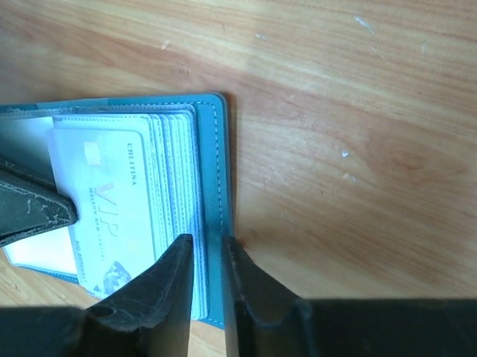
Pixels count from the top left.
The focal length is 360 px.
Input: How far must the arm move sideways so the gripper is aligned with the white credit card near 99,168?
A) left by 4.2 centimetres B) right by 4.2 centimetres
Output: A
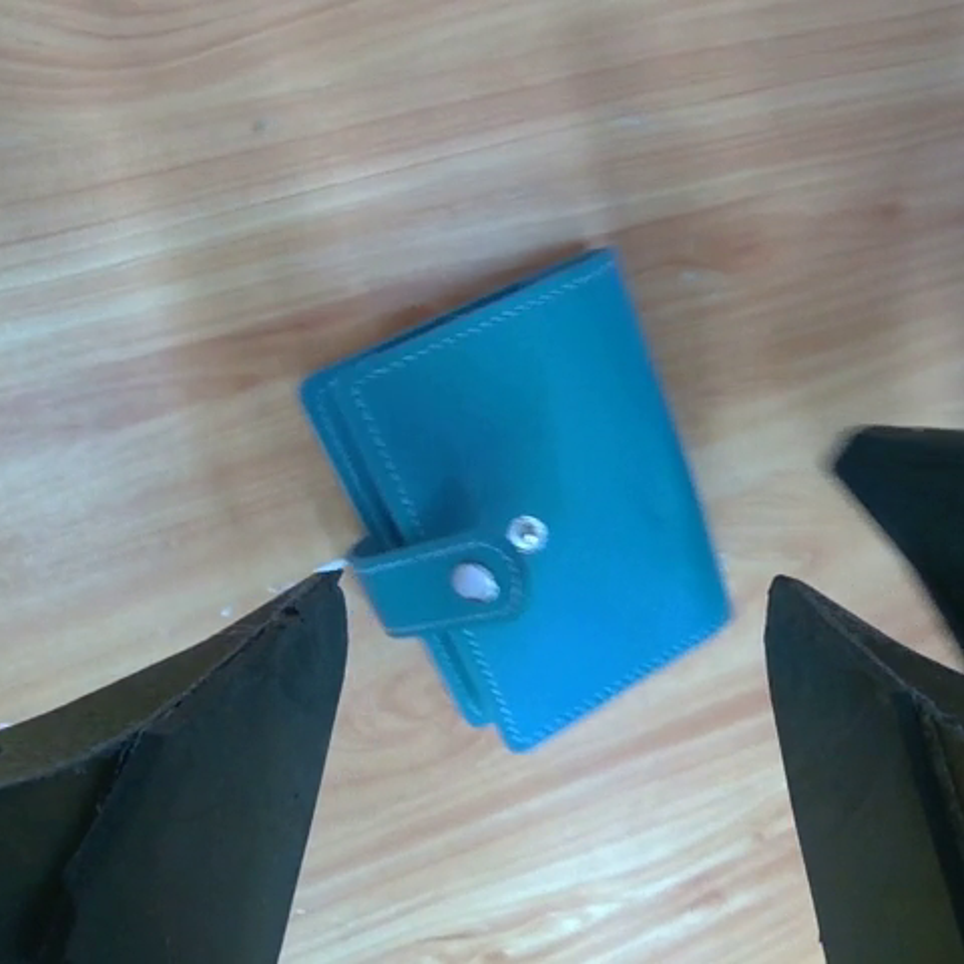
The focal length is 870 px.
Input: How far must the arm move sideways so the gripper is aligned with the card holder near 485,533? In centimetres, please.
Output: Left by 1.5 centimetres
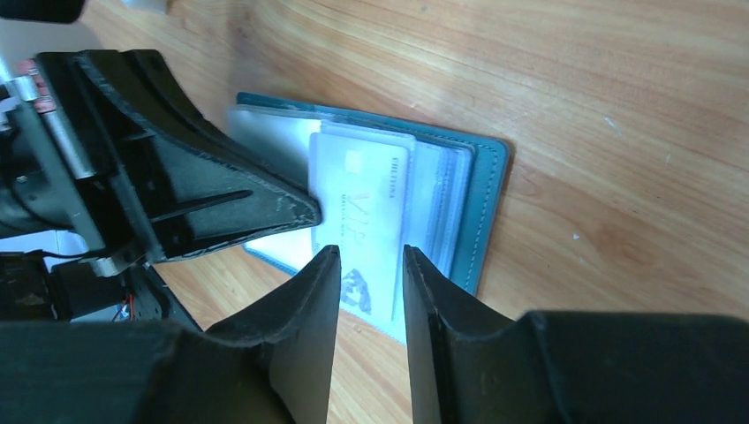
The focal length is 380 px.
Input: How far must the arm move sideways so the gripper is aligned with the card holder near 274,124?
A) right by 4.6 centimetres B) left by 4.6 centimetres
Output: B
